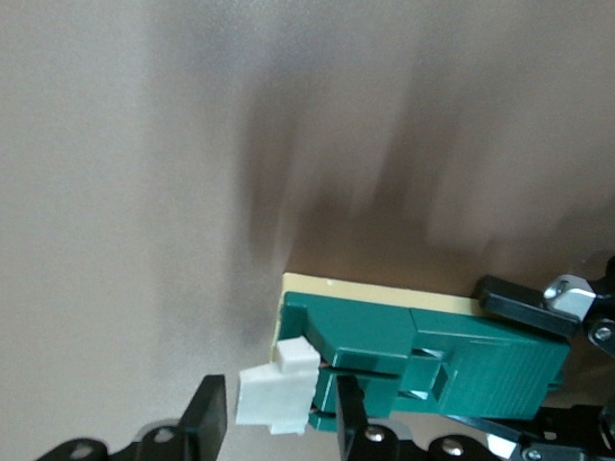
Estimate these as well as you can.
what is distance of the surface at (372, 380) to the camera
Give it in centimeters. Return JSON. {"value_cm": 15.6}
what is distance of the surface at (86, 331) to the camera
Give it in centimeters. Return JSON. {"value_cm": 19.8}
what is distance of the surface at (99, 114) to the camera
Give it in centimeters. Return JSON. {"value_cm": 16.2}
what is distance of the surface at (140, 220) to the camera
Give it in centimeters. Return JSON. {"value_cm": 17.8}
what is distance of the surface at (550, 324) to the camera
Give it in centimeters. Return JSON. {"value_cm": 17.0}
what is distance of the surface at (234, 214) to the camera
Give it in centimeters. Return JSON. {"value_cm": 17.9}
